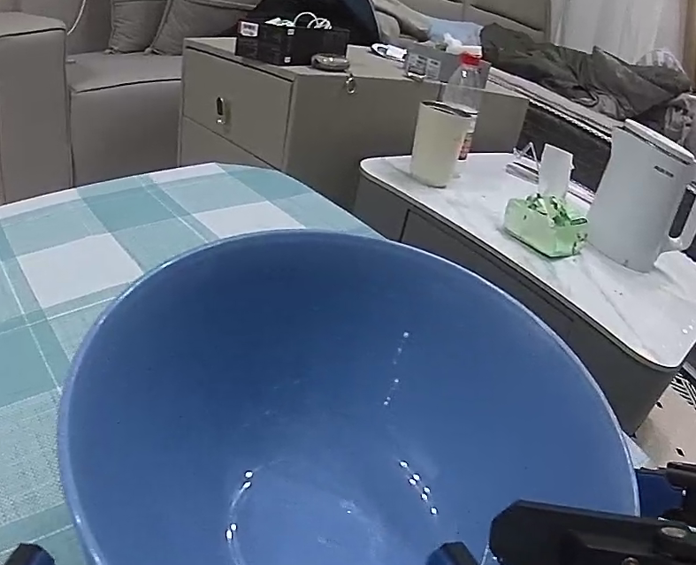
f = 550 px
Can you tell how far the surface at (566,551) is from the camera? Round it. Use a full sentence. The distance between the camera and the surface at (566,551) comes out to 12 centimetres.
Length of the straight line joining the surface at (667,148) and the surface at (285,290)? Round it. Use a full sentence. The vector from the surface at (667,148) to the surface at (285,290) has a length of 81 centimetres.
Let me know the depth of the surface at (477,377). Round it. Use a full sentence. Looking through the camera, the surface at (477,377) is about 21 centimetres away.
